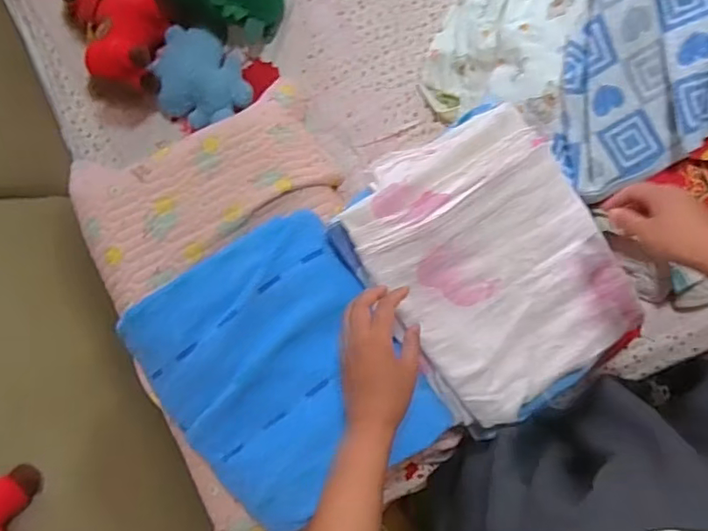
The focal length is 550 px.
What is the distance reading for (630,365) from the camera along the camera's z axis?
86.2cm

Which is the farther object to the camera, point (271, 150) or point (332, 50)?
point (332, 50)

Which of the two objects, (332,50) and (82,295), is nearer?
(82,295)

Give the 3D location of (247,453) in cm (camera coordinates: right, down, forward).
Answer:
(-13.1, 23.3, 68.7)

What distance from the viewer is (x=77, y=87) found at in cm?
110.1

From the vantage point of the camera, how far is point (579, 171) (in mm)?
742

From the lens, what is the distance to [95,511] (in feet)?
2.621

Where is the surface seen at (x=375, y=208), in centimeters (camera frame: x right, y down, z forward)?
(2.7, -6.9, 66.5)

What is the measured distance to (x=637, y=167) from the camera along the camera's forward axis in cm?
72.5

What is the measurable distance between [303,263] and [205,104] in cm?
47.2

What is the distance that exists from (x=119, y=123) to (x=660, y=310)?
1003mm

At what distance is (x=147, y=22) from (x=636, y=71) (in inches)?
33.36

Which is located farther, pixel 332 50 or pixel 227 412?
pixel 332 50

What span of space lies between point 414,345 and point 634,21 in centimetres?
50.2

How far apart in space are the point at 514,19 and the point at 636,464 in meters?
0.656

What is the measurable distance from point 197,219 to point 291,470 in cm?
39.1

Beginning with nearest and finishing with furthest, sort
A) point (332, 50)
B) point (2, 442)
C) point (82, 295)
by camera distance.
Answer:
point (2, 442) < point (82, 295) < point (332, 50)

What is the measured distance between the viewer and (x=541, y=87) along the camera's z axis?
2.546 ft

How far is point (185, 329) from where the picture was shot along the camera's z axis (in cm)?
68.5

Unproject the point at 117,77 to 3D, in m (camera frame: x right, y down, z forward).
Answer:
(-0.419, -0.335, 0.993)

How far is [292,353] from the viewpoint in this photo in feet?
2.253

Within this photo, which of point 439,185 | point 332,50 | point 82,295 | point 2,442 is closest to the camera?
point 439,185

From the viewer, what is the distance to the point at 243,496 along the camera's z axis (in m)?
0.708
